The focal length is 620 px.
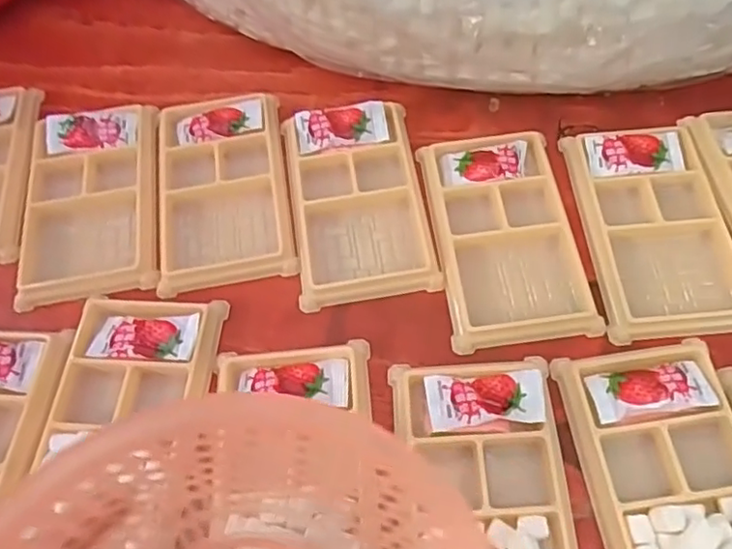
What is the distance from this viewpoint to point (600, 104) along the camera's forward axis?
396mm

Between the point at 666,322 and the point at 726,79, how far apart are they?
0.196m

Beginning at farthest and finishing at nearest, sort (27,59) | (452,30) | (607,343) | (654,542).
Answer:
1. (27,59)
2. (452,30)
3. (607,343)
4. (654,542)

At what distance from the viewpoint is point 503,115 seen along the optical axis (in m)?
0.398

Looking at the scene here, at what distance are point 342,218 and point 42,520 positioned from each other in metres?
0.222

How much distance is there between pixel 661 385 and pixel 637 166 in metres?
0.136

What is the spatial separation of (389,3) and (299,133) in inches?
3.73

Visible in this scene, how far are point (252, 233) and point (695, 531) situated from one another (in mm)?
269

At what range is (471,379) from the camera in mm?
308

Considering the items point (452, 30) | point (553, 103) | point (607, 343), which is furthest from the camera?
point (553, 103)

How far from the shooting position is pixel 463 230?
36.3cm

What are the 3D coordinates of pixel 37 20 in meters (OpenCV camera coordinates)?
(-0.242, -0.187, 0.464)

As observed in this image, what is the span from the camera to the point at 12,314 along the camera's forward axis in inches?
13.94

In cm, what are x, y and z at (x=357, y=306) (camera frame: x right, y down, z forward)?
(-0.5, 1.8, 34.2)

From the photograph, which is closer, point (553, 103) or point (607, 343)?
point (607, 343)

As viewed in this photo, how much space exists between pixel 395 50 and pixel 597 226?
0.161 meters

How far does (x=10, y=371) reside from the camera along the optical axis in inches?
12.74

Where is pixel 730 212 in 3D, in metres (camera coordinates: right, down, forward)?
(0.205, -0.035, 0.341)

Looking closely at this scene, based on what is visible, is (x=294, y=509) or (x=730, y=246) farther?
(x=730, y=246)

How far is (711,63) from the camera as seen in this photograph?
373mm

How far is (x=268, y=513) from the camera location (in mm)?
283

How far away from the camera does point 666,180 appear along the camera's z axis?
0.359 metres
